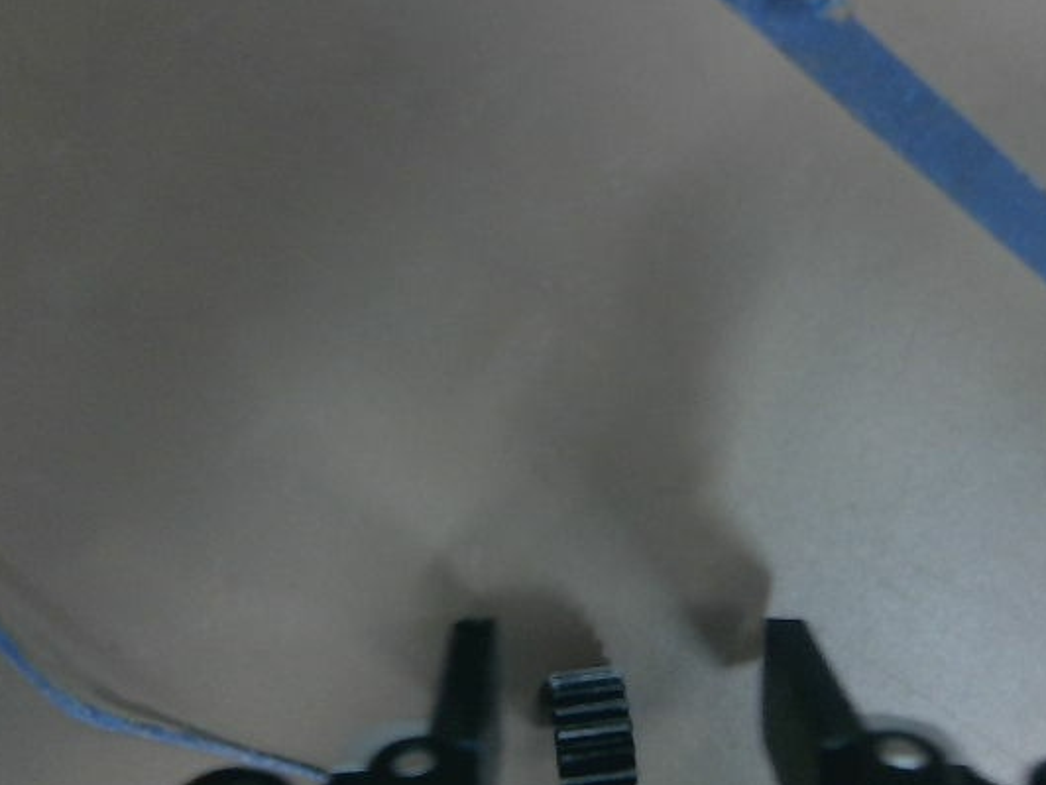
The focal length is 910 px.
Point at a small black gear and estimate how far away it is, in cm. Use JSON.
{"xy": [588, 709], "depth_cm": 15.0}
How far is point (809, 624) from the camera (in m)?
0.16
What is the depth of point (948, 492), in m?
0.15
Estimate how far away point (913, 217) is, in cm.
13.9
